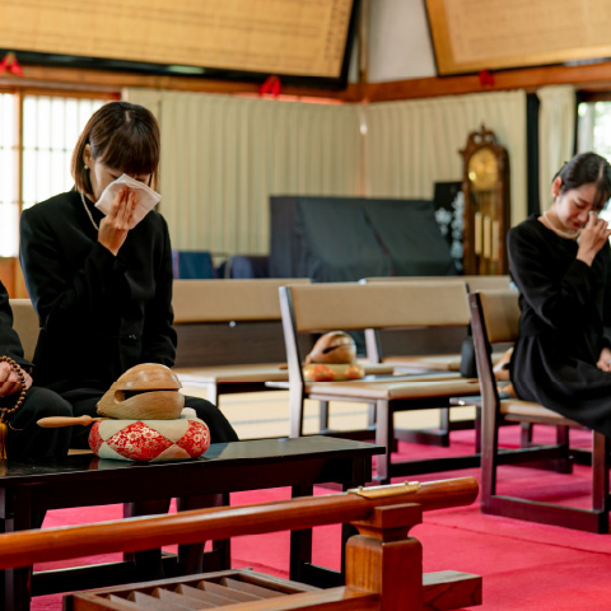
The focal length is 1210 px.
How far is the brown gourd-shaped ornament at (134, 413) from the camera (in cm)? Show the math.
Edge pixels: (36, 424), (206, 424)
Actual size ≈ 35.8 cm
Size in the image = 206 − 36 = 170 px
Depth = focal length × actual size ÷ size in the image = 1210 × 35.8 ÷ 170 = 254.8 cm
